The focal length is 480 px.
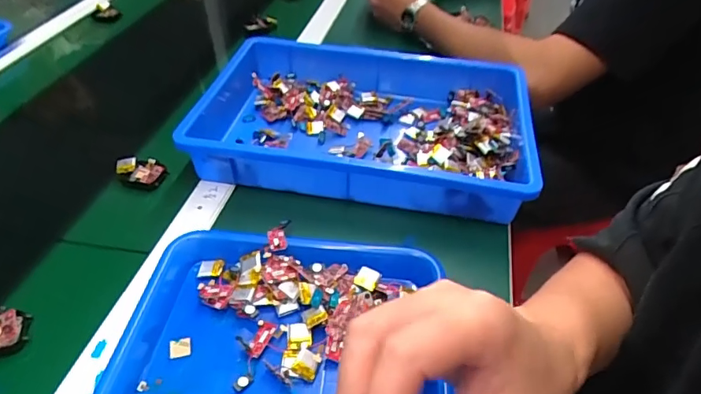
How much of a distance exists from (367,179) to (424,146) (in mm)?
113

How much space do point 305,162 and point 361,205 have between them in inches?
3.18

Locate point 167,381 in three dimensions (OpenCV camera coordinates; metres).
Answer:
(-0.139, 0.140, 0.364)

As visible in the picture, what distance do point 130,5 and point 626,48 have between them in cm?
109.8

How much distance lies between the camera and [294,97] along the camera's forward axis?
2.026 feet

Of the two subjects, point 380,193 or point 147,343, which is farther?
point 380,193

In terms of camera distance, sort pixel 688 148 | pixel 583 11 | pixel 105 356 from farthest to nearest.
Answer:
pixel 688 148 > pixel 583 11 > pixel 105 356

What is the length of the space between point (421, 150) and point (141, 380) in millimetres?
361

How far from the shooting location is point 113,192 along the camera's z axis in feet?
1.694

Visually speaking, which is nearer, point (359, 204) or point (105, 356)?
point (105, 356)

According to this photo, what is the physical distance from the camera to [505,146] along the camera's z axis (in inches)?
21.48

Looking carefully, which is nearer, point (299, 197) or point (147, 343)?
point (147, 343)

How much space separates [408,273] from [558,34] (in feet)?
1.225

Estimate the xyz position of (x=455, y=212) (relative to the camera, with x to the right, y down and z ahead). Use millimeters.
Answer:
(108, 16, 493)

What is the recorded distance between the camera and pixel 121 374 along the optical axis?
0.362 meters

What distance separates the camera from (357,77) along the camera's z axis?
2.108 feet

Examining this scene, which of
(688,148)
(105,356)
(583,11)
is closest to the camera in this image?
(105,356)

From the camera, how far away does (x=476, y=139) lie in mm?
545

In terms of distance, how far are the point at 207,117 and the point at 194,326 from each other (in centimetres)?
31.9

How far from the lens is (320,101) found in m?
0.611

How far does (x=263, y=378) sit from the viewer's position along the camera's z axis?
367 mm

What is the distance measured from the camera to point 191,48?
1.182 m

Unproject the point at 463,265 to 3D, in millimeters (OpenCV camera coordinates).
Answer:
(117, 70, 496)
